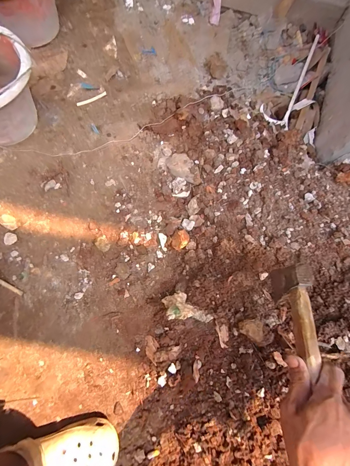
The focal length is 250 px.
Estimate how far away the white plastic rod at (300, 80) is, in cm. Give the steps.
Opposite edges: (318, 34), (285, 130)
True size ~ 29.8 cm
Size in pixels = sqrt((318 - 285)**2 + (130 - 34)**2) = 102 px
Distance = focal length * true size / size in pixels = 250 * 29.8 / 102 = 73.0 cm
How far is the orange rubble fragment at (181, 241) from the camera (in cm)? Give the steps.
Opposite edges: (186, 231), (173, 249)
True size ~ 5.0 cm
Size in pixels = sqrt((186 - 173)**2 + (249 - 231)**2) = 22 px
Distance = focal length * true size / size in pixels = 250 * 5.0 / 22 = 56.8 cm
